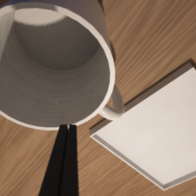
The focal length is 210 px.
Q1. What's the depth to the tray @ [174, 131], in centimetres? Reply in plain English.
A1. 29.0 centimetres, roughly.

Q2. Point [92, 165] and point [144, 90]: which of them is farther from the lens? Reply in plain English.
A2. It's point [92, 165].

Q3. I want to know how far the tray @ [174, 131] is from the mug @ [46, 63]. Report lengths in centimetres. Reply in plain English.
A3. My estimate is 18.9 centimetres.

